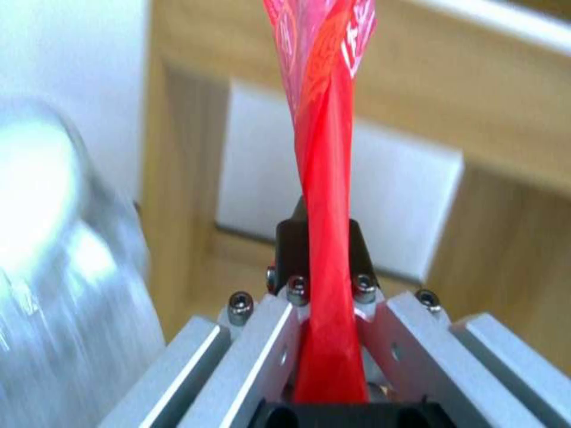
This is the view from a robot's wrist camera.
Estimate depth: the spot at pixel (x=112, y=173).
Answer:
Around 0.791 m.
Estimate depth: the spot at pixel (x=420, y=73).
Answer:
Around 0.251 m.
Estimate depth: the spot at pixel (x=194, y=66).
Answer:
Around 0.264 m.
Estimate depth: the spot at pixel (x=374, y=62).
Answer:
Around 0.252 m.
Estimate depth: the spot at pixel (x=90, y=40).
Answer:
Around 0.696 m.
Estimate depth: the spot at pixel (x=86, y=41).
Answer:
Around 0.696 m.
